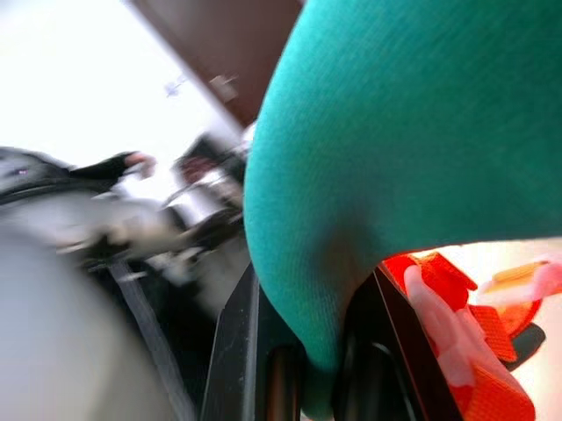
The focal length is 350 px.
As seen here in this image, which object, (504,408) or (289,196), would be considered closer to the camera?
(289,196)

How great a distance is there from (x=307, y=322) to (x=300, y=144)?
0.030 metres

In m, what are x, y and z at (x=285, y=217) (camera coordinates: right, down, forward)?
(0.001, 0.001, 0.053)

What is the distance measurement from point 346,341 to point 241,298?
0.84 inches

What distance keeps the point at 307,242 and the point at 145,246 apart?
0.313m

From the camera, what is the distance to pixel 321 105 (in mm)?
49

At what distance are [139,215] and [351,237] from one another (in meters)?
0.326

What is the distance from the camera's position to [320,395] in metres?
0.069

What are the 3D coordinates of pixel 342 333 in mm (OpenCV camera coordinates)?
(12, 22, 62)

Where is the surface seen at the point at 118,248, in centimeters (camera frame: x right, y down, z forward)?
(-14.2, 3.5, 31.2)

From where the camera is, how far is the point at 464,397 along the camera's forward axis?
0.089 meters

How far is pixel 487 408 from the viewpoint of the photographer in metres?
0.088

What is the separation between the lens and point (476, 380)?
91 millimetres

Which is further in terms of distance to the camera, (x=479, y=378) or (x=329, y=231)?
(x=479, y=378)

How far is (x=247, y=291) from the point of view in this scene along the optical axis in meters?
0.069

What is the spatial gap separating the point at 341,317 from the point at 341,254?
12 mm

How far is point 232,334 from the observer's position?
0.204 ft

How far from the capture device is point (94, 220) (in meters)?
0.299

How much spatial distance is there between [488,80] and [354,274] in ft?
0.116

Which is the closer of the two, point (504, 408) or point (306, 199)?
point (306, 199)

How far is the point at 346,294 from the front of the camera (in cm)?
6.1
